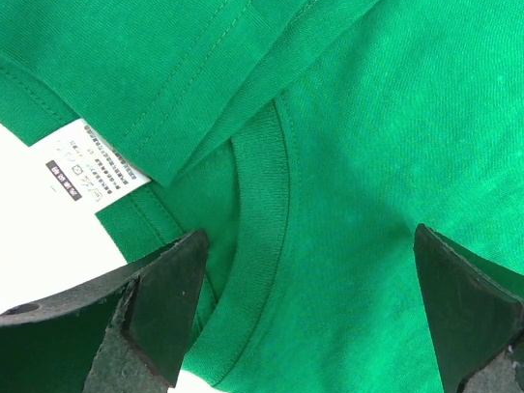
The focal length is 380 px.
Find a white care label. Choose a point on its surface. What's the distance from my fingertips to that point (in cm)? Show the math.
Where the fingertips would meet: pixel (308, 238), depth ≈ 14.9 cm
White care label: pixel (89, 175), depth ≈ 13.8 cm
Forward = object depth - fingertip depth = 13.8 - 14.9 = -1.1 cm
Right of the fingertips ≈ -8.0 cm
Down from the fingertips ≈ -2.4 cm
Straight-line distance = √(forward² + right² + down²) = √((-1.1)² + (-8.0)² + (-2.4)²) = 8.4 cm
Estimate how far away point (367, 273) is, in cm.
15.7
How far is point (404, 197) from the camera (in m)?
0.15
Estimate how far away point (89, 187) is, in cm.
14.0
